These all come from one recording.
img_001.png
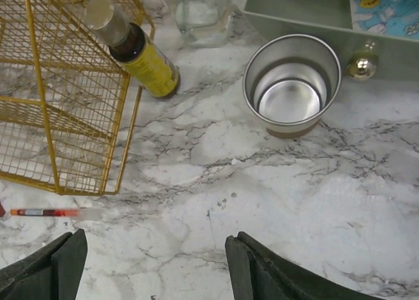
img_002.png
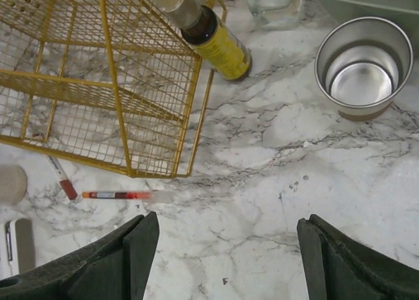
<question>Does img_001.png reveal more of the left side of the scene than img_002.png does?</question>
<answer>No.</answer>
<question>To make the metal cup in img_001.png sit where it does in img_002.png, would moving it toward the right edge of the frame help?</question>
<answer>Yes.</answer>
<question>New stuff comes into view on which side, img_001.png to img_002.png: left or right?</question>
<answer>Left.</answer>
